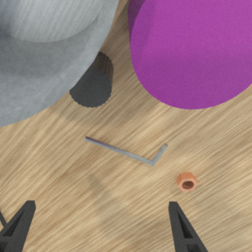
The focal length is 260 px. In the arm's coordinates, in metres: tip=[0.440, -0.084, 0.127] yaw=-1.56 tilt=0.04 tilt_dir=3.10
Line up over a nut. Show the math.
Nut: at (187, 184)
Spot straight below the gripper: (107, 133)
Gap right in the picture ≈ 0.060 m
Gap up in the picture ≈ -0.044 m
Picture right, in the arm's axes = (cos(yaw), sin(yaw)) = (cos(-1.56), sin(-1.56)) = (0.011, -1.000)
Picture up, in the arm's axes = (-sin(yaw), cos(yaw)) = (1.000, 0.011)
Move = gap right × picture right + gap up × picture up = 0.060 × (0.011, -1.000) + (-0.044) × (1.000, 0.011) = (-0.043, -0.060) m
New position = tip + move = (0.440, -0.084) + (-0.043, -0.060) = (0.397, -0.144) m
Distance to move = √((-0.043)² + (-0.060)²) = 0.074 m
Lined up already (within 0.02 m)? 0.074 ≥ 0.02, so no
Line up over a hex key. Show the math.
Hex key: at (128, 153)
Spot straight below the gripper: (107, 133)
Gap right in the picture ≈ 0.014 m
Gap up in the picture ≈ -0.014 m
Picture right, in the arm's axes = (cos(yaw), sin(yaw)) = (cos(-1.56), sin(-1.56)) = (0.011, -1.000)
Picture up, in the arm's axes = (-sin(yaw), cos(yaw)) = (1.000, 0.011)
Move = gap right × picture right + gap up × picture up = 0.014 × (0.011, -1.000) + (-0.014) × (1.000, 0.011) = (-0.014, -0.014) m
New position = tip + move = (0.440, -0.084) + (-0.014, -0.014) = (0.426, -0.098) m
Distance to move = √((-0.014)² + (-0.014)²) = 0.01980 m
Lined up already (within 0.02 m)? 0.01980 < 0.02, so yes
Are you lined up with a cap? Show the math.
Cap: at (94, 83)
Spot straight below the gripper: (107, 133)
Gap right in the picture ≈ -0.004 m
Gap up in the picture ≈ 0.049 m
Picture right, in the arm's axes = (cos(yaw), sin(yaw)) = (cos(-1.56), sin(-1.56)) = (0.011, -1.000)
Picture up, in the arm's axes = (-sin(yaw), cos(yaw)) = (1.000, 0.011)
Move = gap right × picture right + gap up × picture up = -0.004 × (0.011, -1.000) + 0.049 × (1.000, 0.011) = (0.049, 0.005) m
New position = tip + move = (0.440, -0.084) + (0.049, 0.005) = (0.489, -0.079) m
Distance to move = √(0.049² + 0.005²) = 0.049 m
Lined up (within 0.02 m)? 0.049 ≥ 0.02, so no
